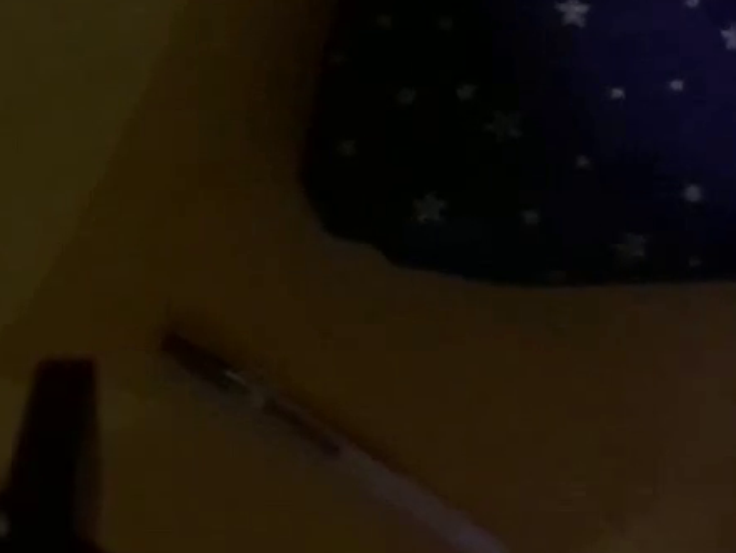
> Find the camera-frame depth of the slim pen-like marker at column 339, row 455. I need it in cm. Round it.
40 cm
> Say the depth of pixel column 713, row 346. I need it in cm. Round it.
42 cm
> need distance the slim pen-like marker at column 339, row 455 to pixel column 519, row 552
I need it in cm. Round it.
8 cm
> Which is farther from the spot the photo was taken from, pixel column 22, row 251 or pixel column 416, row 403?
pixel column 416, row 403
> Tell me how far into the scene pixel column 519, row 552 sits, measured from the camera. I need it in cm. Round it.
43 cm
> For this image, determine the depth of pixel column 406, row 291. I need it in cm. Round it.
38 cm
